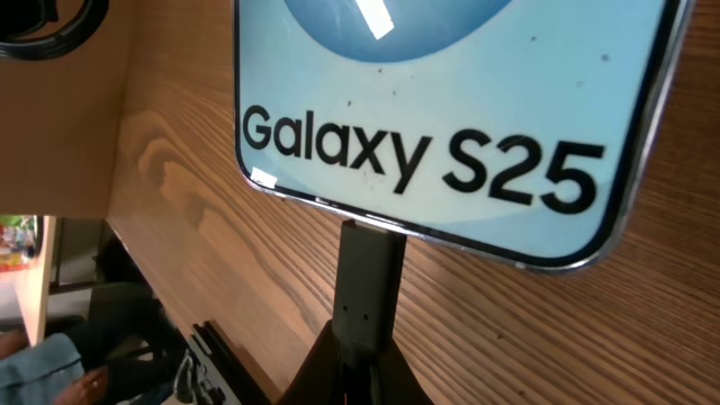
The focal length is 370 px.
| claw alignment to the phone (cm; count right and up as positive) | (+1.4, +6.0) |
